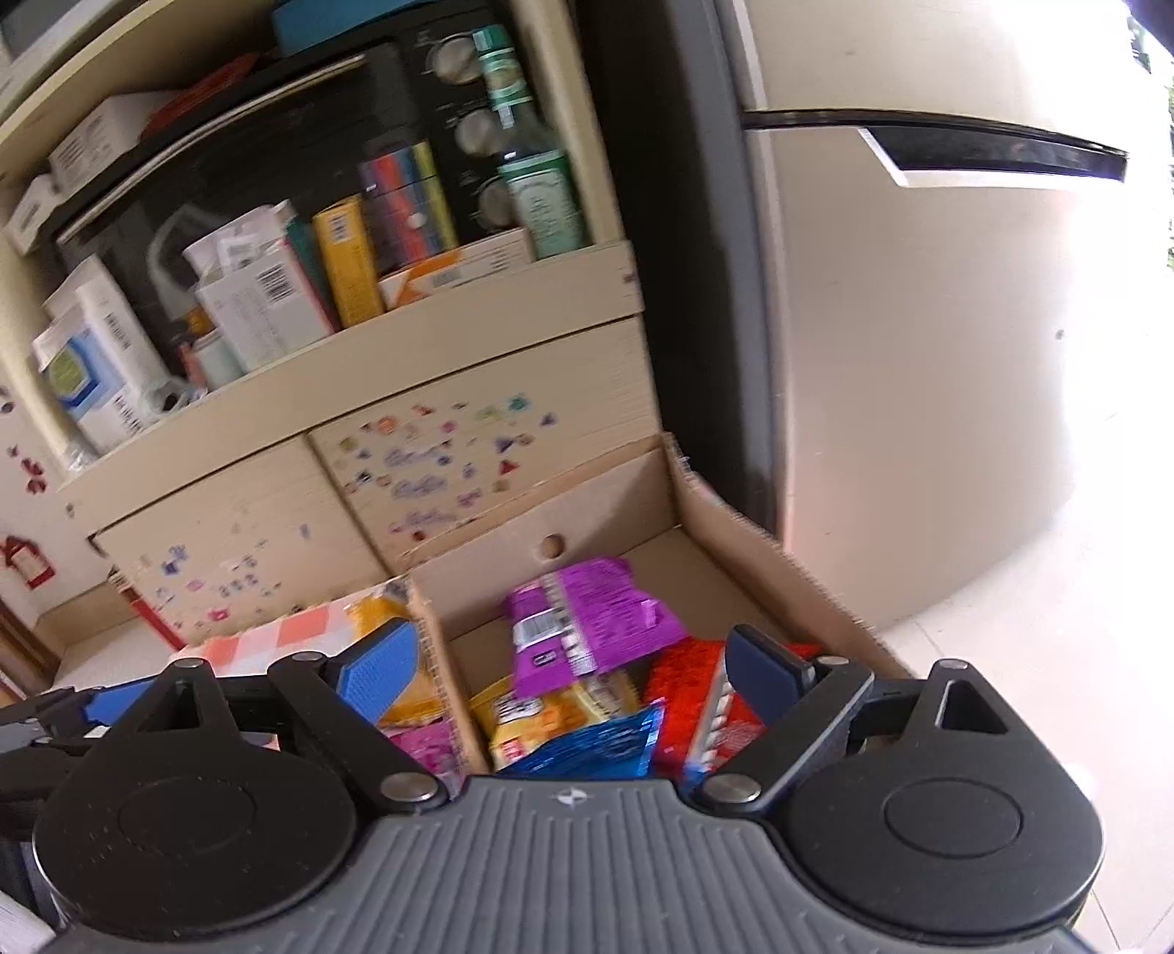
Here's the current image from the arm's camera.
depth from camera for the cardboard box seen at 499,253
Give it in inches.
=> Roughly 14.6 in.
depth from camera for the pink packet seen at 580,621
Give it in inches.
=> Roughly 11.4 in.
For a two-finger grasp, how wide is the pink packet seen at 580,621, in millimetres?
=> Roughly 79 mm.
